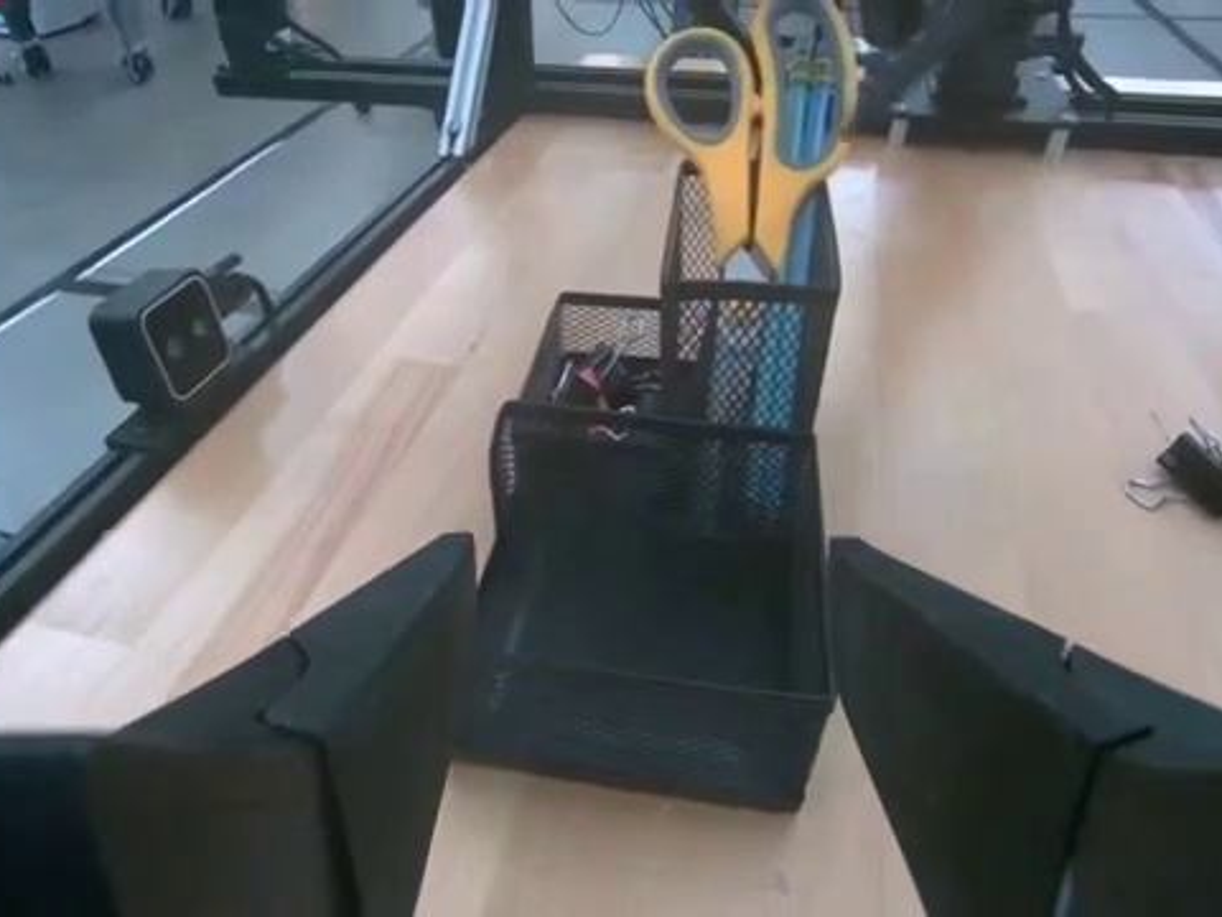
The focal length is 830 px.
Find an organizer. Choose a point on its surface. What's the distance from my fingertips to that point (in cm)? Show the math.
Where the fingertips would meet: pixel (657, 604), depth ≈ 10.9 cm
Organizer: pixel (673, 487), depth ≈ 28.0 cm
Ahead = object depth - fingertip depth = 28.0 - 10.9 = 17.1 cm
Right of the fingertips ≈ 2.2 cm
Down from the fingertips ≈ -1.0 cm
Straight-line distance = √(ahead² + right² + down²) = √(17.1² + 2.2² + (-1.0)²) = 17.3 cm
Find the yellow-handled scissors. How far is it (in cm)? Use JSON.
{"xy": [754, 207], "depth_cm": 29.8}
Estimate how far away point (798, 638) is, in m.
0.249
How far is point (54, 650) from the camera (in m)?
0.264
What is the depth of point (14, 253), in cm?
210.6
